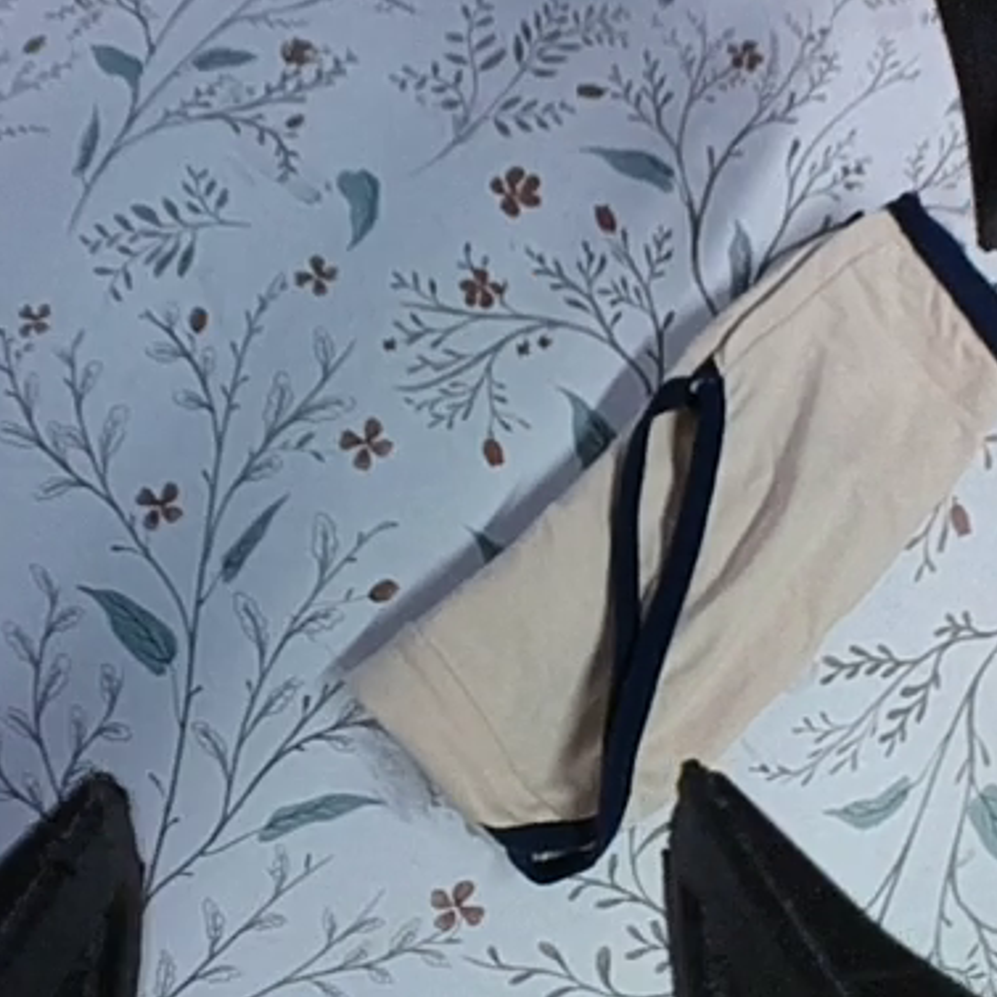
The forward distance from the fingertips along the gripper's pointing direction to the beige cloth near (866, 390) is 14.9 centimeters.
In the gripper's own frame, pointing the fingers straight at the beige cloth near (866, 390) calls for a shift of 13.3 centimeters right and 2.1 centimeters down.
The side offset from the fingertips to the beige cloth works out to 13.3 centimeters right.
